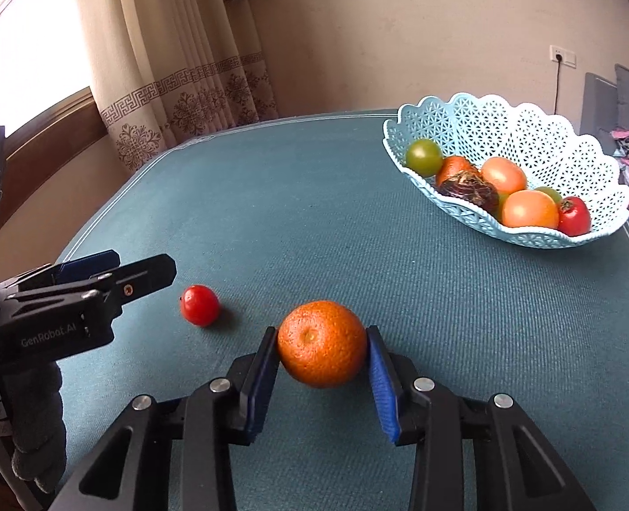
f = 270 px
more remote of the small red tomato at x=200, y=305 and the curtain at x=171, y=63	the curtain
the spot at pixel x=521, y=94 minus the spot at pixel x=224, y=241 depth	25.2 inches
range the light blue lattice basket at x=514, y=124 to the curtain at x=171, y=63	31.9 inches
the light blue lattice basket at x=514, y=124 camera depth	8.1 inches
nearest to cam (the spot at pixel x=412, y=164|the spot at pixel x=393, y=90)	the spot at pixel x=412, y=164
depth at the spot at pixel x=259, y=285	7.2 inches
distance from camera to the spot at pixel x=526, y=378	3.8 inches
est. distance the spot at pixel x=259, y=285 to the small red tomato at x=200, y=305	1.8 inches
